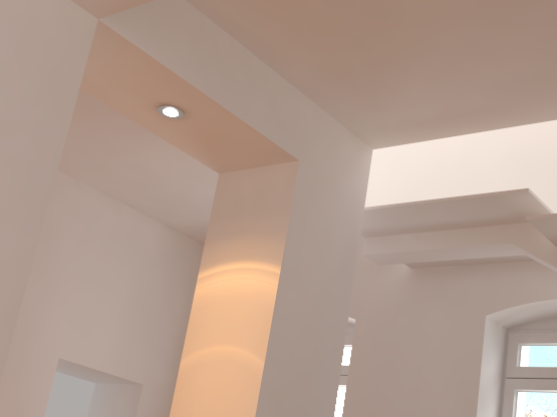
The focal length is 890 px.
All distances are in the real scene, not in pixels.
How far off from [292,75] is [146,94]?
86 centimetres

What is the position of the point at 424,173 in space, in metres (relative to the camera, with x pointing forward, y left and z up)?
(7.00, -1.15, 0.27)

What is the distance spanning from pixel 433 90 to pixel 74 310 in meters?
3.57

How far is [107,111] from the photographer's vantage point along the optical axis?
5.93 meters

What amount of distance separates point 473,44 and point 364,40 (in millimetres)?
551

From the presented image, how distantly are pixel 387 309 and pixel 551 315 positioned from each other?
1.22 m

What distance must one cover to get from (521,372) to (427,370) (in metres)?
0.66

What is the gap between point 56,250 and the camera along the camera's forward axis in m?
7.01

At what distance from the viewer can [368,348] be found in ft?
22.0

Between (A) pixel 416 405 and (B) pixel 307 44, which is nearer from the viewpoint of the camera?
(B) pixel 307 44

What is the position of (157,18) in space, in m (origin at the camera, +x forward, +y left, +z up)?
(4.37, 0.58, 0.92)

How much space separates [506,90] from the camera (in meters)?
4.81

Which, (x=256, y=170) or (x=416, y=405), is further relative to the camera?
(x=416, y=405)

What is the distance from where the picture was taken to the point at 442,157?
22.8ft

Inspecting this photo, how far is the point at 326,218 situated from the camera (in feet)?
17.4

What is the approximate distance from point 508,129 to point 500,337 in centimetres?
157

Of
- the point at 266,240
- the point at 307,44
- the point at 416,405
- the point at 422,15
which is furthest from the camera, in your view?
the point at 416,405

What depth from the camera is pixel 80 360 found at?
7074 millimetres

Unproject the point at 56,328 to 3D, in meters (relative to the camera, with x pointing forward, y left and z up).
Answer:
(6.93, 1.71, -0.93)

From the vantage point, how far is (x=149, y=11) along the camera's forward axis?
4.33 m

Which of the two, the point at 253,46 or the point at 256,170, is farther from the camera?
the point at 256,170

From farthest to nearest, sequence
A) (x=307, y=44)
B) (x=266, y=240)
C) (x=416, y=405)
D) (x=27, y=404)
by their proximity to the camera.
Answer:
1. (x=27, y=404)
2. (x=416, y=405)
3. (x=266, y=240)
4. (x=307, y=44)

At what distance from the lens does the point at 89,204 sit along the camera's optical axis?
24.0ft
